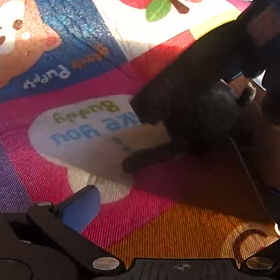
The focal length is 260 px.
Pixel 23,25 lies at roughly 32.1 cm from the camera.
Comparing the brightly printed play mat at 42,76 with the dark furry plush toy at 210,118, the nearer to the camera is the dark furry plush toy.
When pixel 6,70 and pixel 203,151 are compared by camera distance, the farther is pixel 6,70.
